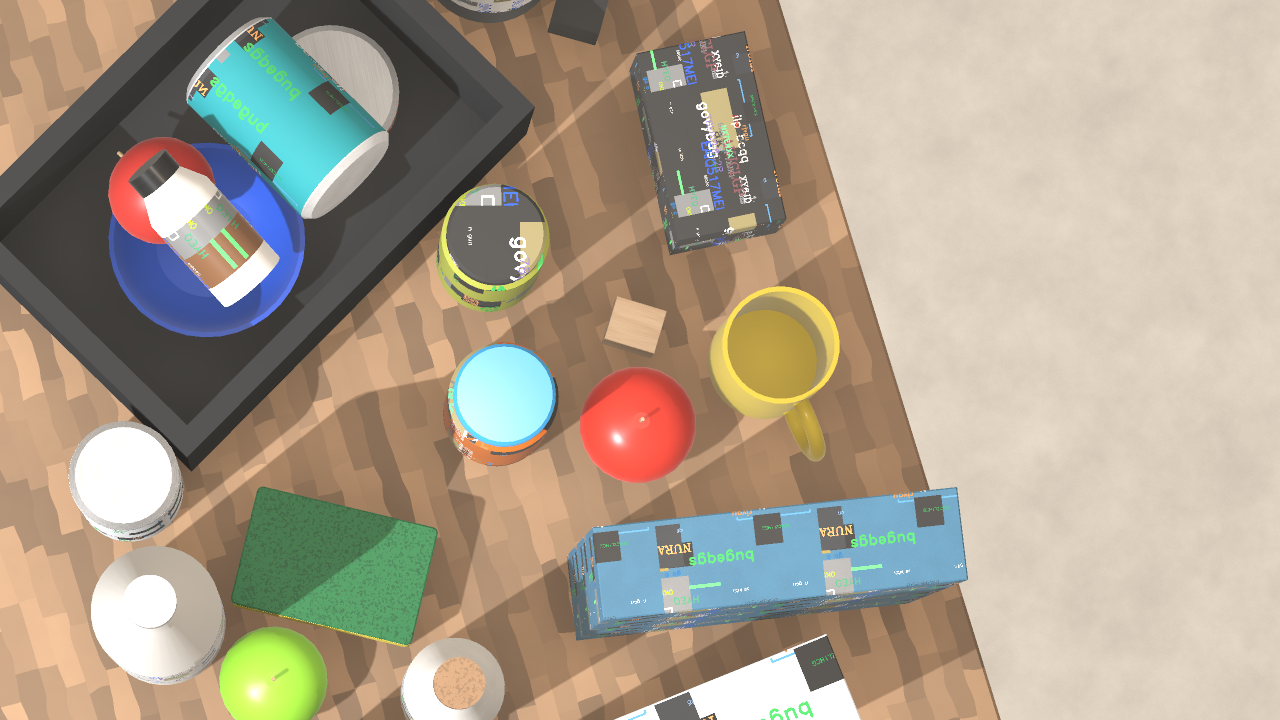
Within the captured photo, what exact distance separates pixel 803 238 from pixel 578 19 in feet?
0.660

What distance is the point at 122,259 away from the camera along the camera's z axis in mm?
3140

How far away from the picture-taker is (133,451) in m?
3.038

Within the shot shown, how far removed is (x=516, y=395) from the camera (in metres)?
3.038

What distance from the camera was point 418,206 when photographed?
3.065 metres

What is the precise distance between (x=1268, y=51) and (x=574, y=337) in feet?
3.797

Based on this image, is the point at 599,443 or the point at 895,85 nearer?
the point at 599,443

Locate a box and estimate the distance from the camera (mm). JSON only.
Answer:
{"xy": [766, 563], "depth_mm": 2887}

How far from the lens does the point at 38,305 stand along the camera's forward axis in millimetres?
3044

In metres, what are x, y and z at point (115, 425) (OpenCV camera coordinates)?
(-0.316, 0.039, 3.040)

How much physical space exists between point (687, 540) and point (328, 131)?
0.373m

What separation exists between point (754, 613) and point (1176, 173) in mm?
1208

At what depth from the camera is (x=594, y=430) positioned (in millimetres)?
3125

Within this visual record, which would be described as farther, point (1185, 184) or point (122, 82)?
point (1185, 184)

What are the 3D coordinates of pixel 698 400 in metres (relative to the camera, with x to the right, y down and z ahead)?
(0.037, 0.026, 3.186)

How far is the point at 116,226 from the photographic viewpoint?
313.5 cm

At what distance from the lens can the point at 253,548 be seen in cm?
311.8
